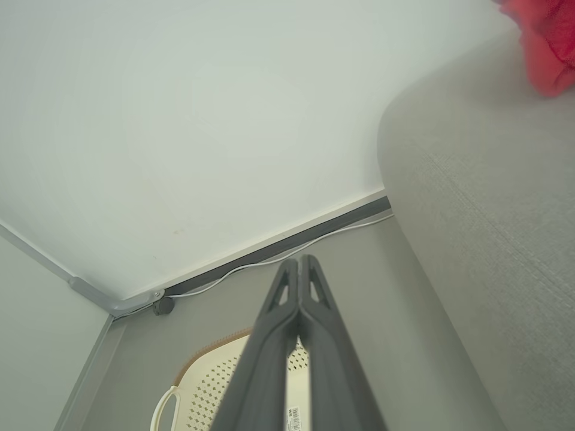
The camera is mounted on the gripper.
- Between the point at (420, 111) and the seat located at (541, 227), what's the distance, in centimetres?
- 25.7 centimetres or so.
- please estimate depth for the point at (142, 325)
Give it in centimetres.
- Maybe 96.5 centimetres.
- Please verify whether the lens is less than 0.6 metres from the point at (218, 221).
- No
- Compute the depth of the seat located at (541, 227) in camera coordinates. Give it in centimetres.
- 20.3 centimetres or so.
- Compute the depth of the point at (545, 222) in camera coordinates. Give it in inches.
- Looks like 7.9 inches.
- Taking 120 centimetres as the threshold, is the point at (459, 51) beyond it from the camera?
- No
